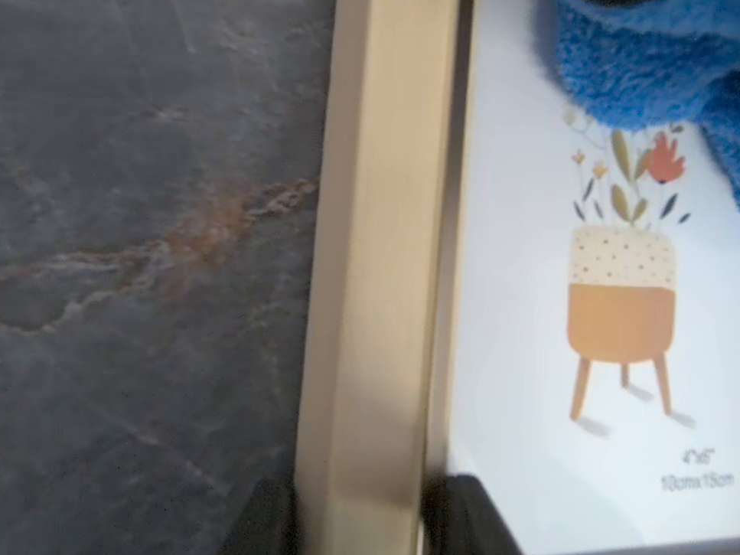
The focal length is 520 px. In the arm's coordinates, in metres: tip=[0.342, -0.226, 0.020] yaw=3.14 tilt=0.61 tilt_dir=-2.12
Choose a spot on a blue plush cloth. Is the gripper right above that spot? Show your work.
Blue plush cloth: pixel (651, 62)
Where the gripper would land: (351, 505)
Offset right in the image ≈ 0.047 m
Offset up in the image ≈ 0.075 m
Image right, in the arm's axes = (cos(yaw), sin(yaw)) = (cos(3.14), sin(3.14)) = (-1.000, 0.002)
Image up, in the arm's axes = (-sin(yaw), cos(yaw)) = (-0.002, -1.000)
Move = offset right × image right + offset up × image up = 0.047 × (-1.000, 0.002) + 0.075 × (-0.002, -1.000) = (-0.047, -0.075) m
New position = tip + move = (0.342, -0.226) + (-0.047, -0.075) = (0.295, -0.301) m
Distance to move = √((-0.047)² + (-0.075)²) = 0.089 m
Lined up (within 0.02 m)? 0.089 ≥ 0.02, so no
